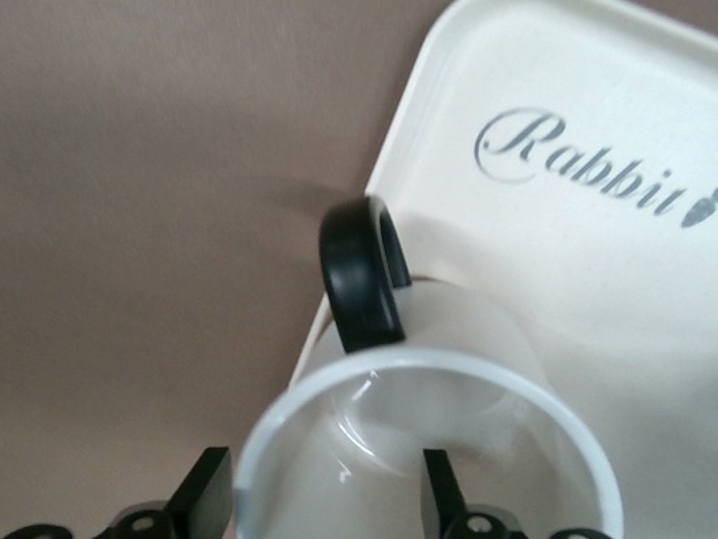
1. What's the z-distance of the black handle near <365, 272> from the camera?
Depth: 4.8 in.
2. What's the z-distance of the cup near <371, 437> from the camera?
Depth: 8.3 in.
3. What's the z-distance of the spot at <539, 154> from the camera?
Depth: 7.2 in.
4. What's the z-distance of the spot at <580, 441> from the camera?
Depth: 4.7 in.
